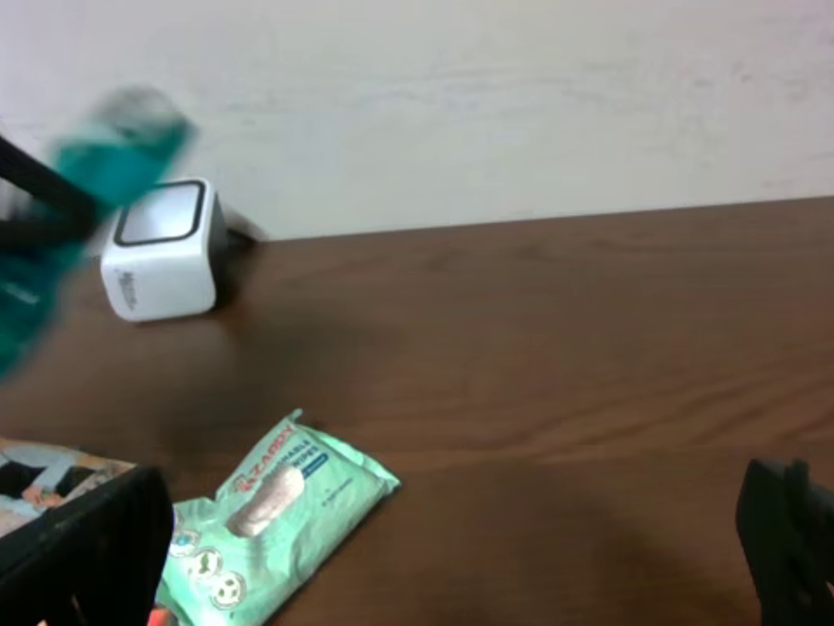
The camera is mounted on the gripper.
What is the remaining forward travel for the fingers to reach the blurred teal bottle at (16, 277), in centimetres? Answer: That'd be 9.6cm.
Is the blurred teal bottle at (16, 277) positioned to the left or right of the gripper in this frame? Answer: For the blurred teal bottle at (16, 277), it's left.
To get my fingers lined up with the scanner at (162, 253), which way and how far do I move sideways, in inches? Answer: Just about 9.1in to the left.
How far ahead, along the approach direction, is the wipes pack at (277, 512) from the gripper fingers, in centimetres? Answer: That'd be 12.6cm.
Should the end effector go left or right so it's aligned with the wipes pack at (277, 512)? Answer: It's left for the wipes pack at (277, 512).
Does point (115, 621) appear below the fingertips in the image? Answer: Yes.
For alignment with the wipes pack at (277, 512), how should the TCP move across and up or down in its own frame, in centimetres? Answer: Go 7.9cm to the left and 12.2cm down.
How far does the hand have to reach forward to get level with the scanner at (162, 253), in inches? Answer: Estimated 14.1in.
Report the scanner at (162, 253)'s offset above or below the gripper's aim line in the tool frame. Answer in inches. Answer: You'd move 2.9in down.
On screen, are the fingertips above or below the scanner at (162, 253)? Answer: The fingertips appear below the scanner at (162, 253) in the photo.
